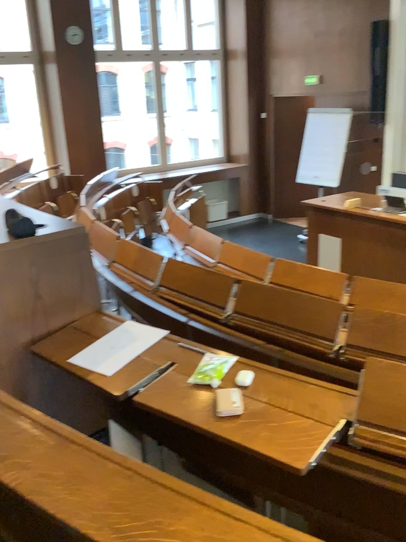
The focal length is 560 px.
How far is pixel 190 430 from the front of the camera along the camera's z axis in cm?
157

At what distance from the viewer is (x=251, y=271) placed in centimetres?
360

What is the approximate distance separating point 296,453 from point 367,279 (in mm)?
2000

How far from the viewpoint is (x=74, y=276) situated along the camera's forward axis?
217 cm

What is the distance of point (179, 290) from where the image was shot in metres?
2.97

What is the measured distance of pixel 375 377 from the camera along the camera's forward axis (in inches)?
55.9

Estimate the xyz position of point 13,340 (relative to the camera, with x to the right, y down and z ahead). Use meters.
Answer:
(-0.69, 0.25, 2.07)

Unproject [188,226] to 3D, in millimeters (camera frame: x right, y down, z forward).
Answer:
(-125, -369, 4650)

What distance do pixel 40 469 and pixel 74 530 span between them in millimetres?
295

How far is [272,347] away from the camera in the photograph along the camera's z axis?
104 inches

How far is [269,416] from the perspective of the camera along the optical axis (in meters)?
1.51

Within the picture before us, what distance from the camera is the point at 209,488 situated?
2.17m

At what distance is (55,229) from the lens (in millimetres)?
2204

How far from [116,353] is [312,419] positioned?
748 mm

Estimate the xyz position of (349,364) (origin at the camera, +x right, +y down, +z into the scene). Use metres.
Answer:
(0.60, 0.38, 2.33)

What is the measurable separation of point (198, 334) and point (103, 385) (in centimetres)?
132

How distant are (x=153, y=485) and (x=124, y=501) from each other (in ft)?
0.17

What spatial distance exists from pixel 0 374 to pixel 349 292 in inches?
71.1
